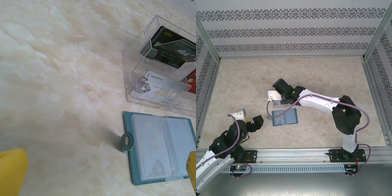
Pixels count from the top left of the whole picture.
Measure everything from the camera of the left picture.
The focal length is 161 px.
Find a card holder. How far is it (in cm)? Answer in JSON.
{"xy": [162, 149], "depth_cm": 24.7}
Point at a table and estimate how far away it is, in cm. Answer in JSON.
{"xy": [39, 82], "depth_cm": 21.1}
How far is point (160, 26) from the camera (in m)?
0.229
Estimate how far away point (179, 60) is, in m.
0.280
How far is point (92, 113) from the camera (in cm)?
22.8
